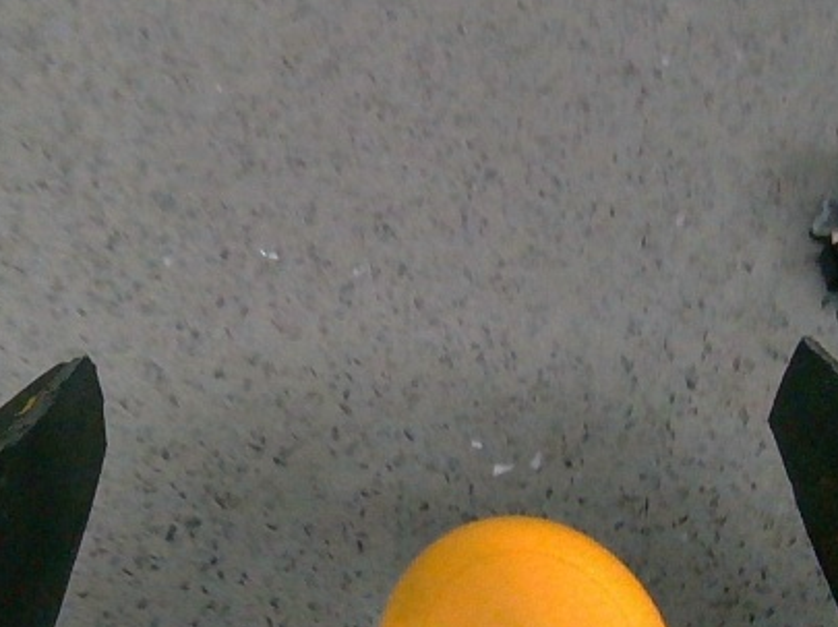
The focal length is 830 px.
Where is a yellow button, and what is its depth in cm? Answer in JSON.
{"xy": [526, 607], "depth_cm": 10.3}
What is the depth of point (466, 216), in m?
0.227
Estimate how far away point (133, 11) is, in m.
0.275
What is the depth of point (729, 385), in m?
0.198
